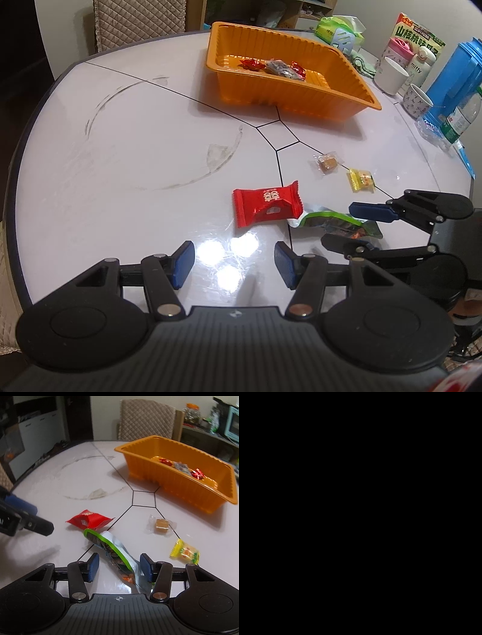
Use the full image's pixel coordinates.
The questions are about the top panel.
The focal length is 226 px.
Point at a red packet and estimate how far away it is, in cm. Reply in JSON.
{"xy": [266, 206], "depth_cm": 20.6}
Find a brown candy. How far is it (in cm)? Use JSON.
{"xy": [326, 161], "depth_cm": 27.2}
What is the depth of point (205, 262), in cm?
20.0
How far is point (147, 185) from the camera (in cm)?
22.8
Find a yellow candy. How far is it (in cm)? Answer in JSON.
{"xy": [361, 179], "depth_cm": 27.0}
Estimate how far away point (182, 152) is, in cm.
25.6
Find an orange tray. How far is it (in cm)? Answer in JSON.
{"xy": [346, 100], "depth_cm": 28.5}
